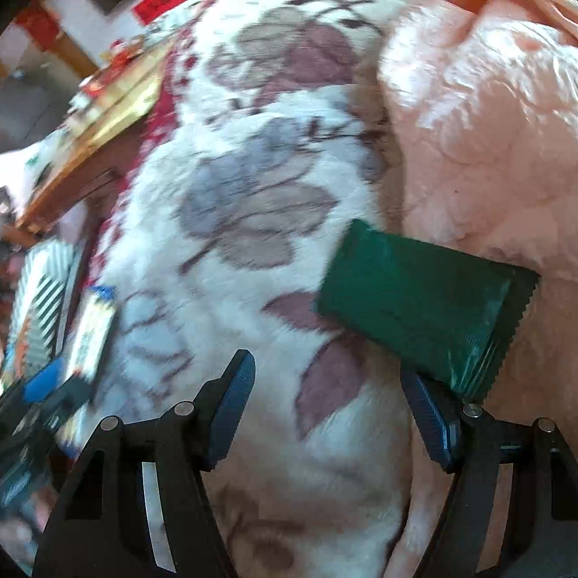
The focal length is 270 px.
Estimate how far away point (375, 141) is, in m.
0.17
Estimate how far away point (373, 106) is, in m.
0.19
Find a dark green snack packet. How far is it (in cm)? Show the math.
Pixel: (419, 303)
Edges: (397, 356), (446, 247)
Size in pixels = sqrt((446 - 397)^2 + (356 - 247)^2) = 120 px
Actual size: about 4.4 cm
Distance = focal length * actual size / size in pixels = 270 * 4.4 / 120 = 9.9 cm
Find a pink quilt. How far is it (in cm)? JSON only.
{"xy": [530, 156], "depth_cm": 6.9}
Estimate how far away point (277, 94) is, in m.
0.22
